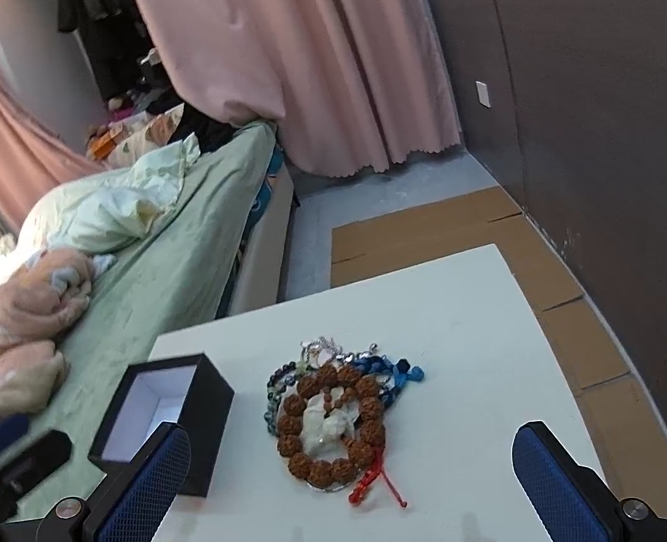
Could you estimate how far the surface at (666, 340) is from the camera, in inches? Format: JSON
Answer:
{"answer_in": 19.1}
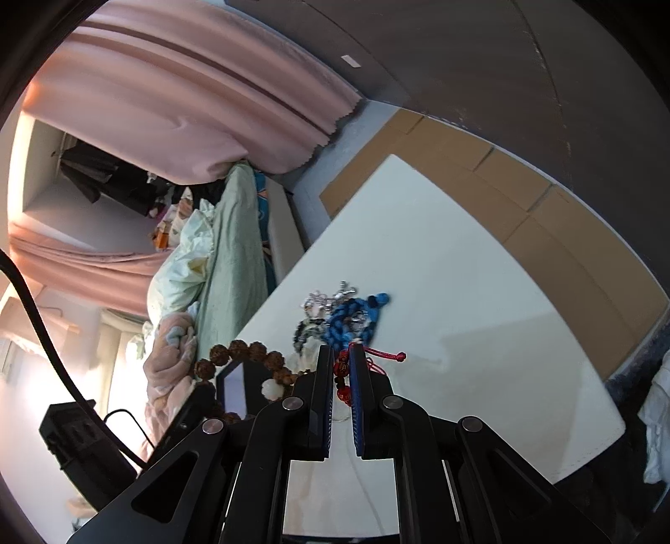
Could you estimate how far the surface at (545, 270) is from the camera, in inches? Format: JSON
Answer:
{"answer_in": 17.6}
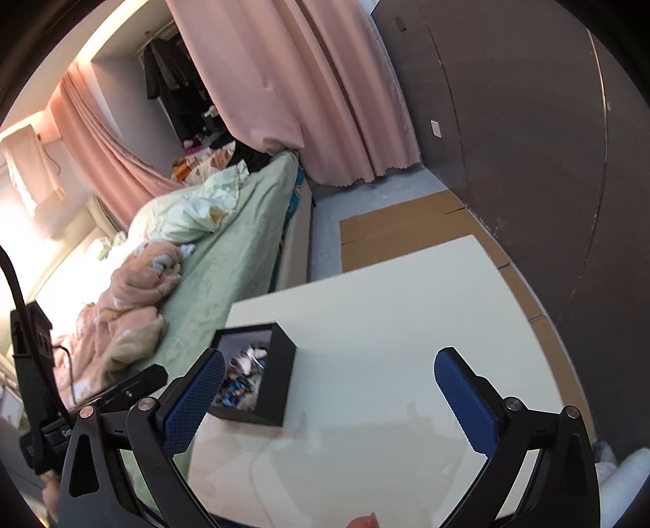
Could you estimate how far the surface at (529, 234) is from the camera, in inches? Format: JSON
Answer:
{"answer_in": 22.9}
